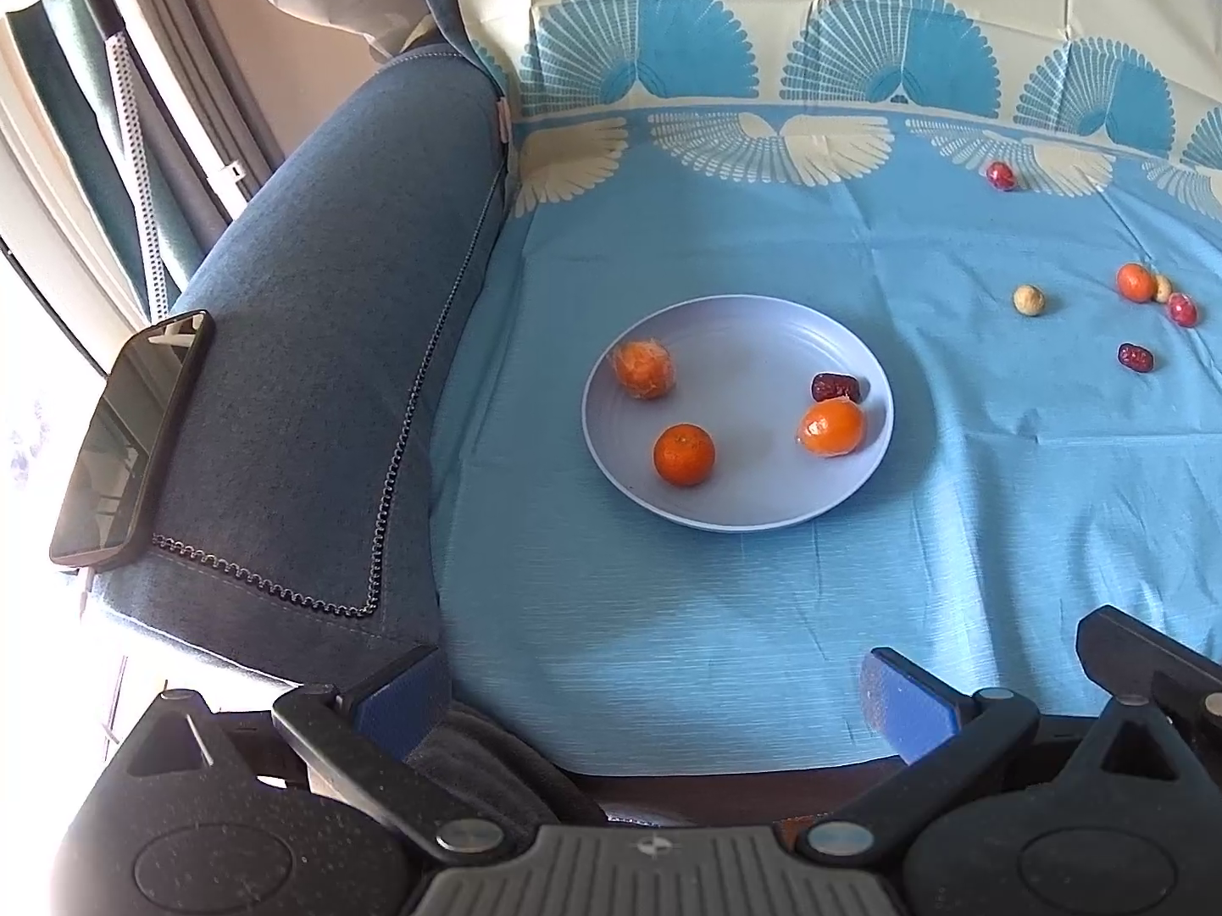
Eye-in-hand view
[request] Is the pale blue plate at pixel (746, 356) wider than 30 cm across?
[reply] no
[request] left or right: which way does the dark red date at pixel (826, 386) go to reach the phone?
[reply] left
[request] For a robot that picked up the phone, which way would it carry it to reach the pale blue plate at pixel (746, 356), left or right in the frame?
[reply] right
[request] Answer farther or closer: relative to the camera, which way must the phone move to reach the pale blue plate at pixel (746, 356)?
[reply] farther
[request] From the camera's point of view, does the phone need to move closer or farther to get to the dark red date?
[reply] farther
